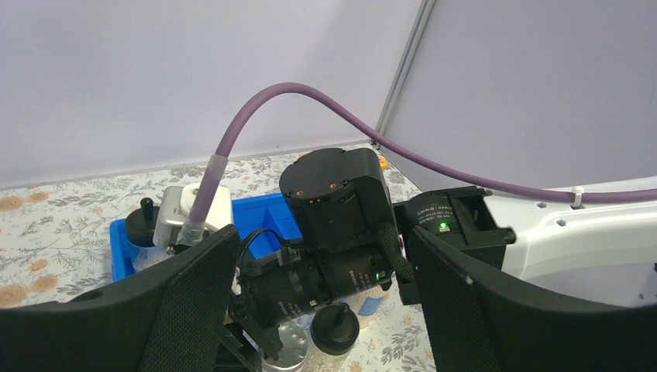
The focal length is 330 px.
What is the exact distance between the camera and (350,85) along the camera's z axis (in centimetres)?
92.6

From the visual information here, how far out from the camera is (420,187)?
102.6 cm

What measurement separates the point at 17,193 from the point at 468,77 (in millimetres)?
989

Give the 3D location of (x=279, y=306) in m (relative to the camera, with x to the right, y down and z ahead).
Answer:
(-0.039, 0.091, 0.258)

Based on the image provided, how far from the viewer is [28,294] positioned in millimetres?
469

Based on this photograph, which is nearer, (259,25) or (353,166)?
(353,166)

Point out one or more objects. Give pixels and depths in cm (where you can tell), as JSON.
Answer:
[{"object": "black dome", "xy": [334, 329], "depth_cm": 42.3}, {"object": "silver lid", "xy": [286, 339]}]

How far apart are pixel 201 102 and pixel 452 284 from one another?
73.2 cm

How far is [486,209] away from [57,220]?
0.68m

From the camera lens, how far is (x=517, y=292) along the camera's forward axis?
7.6cm

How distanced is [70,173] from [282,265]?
0.64 m

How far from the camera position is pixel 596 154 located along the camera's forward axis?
64.9 cm

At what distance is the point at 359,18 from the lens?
0.80 metres

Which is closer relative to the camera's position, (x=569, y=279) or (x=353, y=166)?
(x=353, y=166)

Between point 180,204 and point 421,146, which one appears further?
point 421,146

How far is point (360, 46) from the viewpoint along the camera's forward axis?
2.814ft

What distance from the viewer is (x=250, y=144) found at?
0.87 meters

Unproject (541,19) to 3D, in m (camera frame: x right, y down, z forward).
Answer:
(0.437, -0.350, 0.680)
